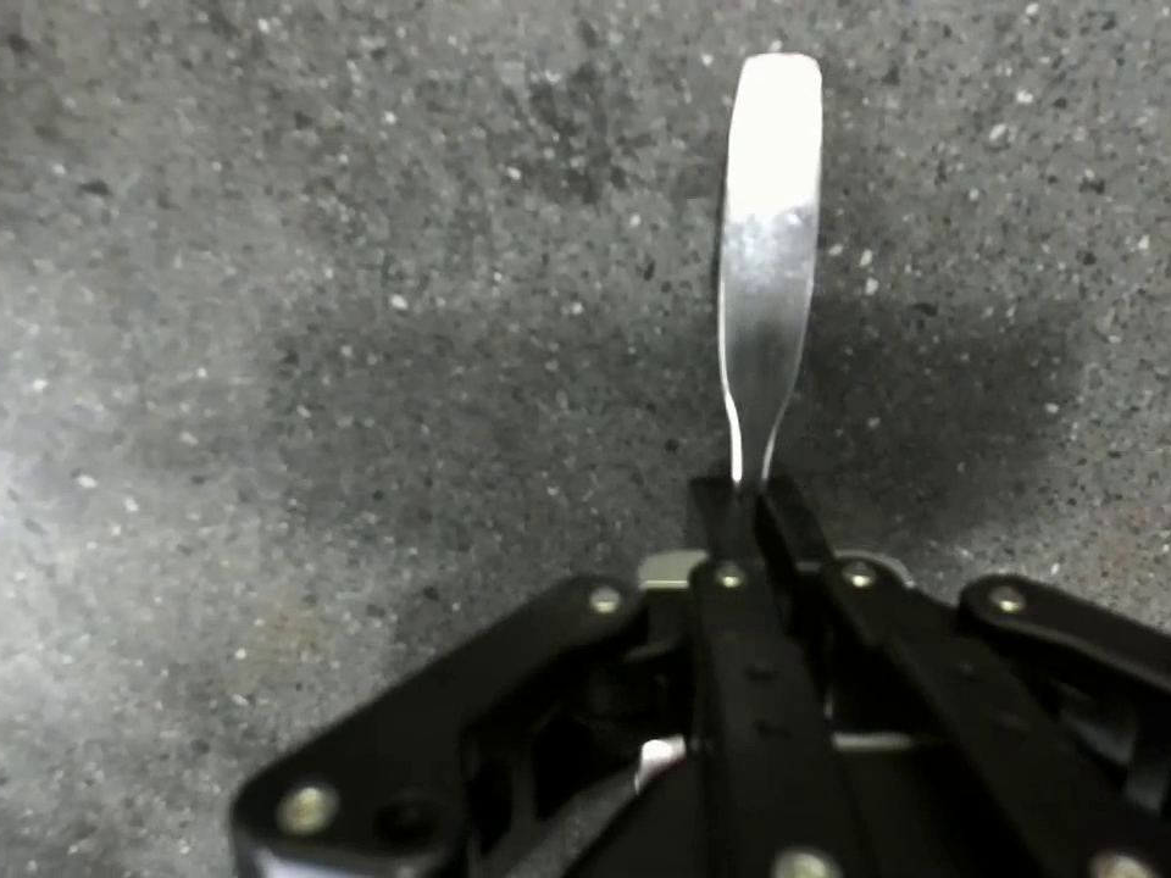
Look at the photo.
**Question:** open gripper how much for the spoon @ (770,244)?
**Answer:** 1.7 cm

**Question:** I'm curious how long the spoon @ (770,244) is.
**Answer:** 7.5 cm

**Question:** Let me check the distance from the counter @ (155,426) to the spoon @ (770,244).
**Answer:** 12.2 cm

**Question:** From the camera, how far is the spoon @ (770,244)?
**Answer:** 15.4 cm

